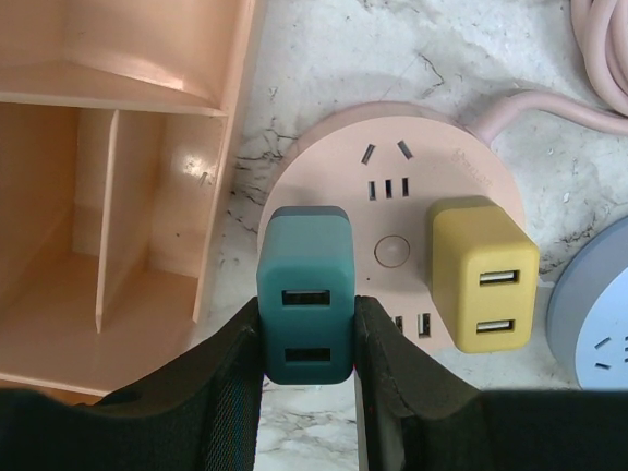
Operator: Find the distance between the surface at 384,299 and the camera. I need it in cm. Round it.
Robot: approx. 20 cm
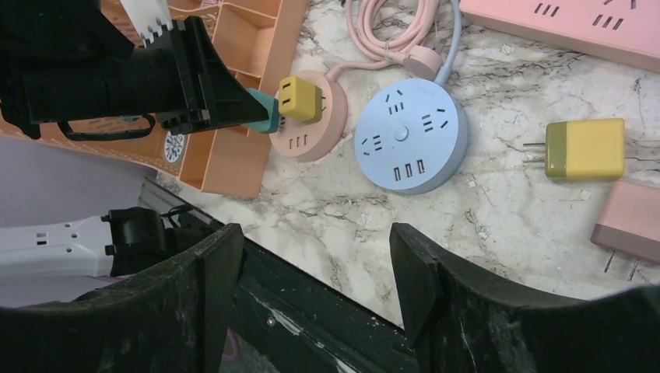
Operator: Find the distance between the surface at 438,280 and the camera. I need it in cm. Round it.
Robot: approx. 9 cm
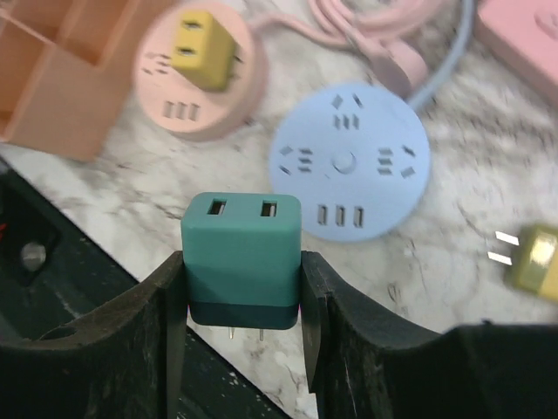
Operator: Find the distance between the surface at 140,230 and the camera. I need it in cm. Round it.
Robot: approx. 34 cm
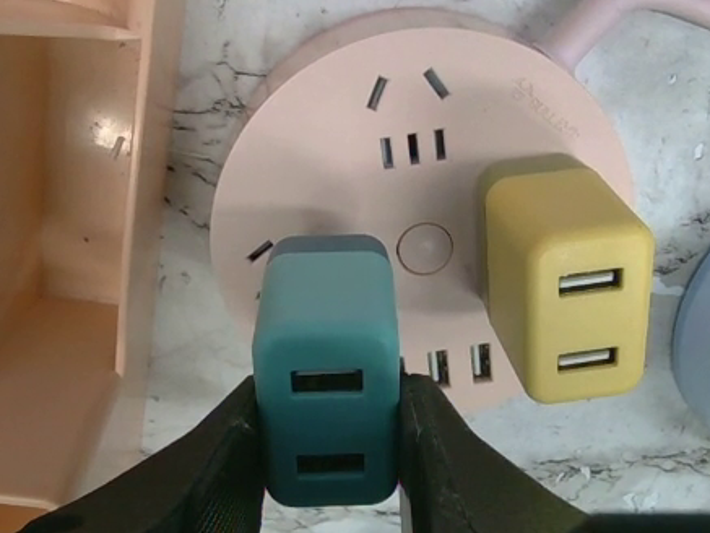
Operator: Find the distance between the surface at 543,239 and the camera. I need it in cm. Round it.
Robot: approx. 13 cm
